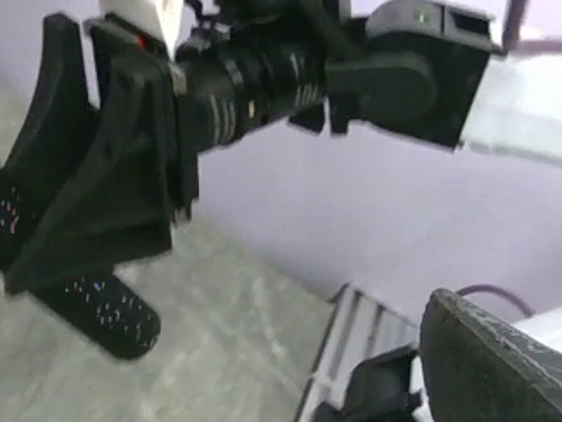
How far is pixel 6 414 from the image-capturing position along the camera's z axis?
20.13 inches

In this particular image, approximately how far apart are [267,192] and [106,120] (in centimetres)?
49.6

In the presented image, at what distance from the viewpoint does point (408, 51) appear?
1.220 ft

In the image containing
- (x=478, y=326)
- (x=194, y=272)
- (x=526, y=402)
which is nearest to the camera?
(x=526, y=402)

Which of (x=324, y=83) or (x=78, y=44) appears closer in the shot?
(x=78, y=44)

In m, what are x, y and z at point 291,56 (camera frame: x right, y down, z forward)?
(0.005, -0.079, 0.381)

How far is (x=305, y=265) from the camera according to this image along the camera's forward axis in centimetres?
84.8

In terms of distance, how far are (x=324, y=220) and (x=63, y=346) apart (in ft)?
1.105

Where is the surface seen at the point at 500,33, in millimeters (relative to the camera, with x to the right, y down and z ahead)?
(113, -92, 395)

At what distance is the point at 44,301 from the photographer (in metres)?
0.364

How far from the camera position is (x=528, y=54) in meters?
0.380

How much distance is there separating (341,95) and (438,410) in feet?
0.855

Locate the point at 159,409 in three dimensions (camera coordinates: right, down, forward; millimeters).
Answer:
(-97, 157, 586)

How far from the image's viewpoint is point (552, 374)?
0.100 m

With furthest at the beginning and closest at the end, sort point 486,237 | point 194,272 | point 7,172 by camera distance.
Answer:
point 486,237 > point 194,272 > point 7,172

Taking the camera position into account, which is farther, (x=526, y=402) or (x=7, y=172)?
(x=7, y=172)

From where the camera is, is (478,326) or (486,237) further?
(486,237)

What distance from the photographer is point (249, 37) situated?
38.3cm

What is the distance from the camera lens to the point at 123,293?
0.392 m

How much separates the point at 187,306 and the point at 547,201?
14.28 inches

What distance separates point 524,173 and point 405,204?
0.120m

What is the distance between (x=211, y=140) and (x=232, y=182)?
0.454 metres

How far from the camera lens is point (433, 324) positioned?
0.463ft
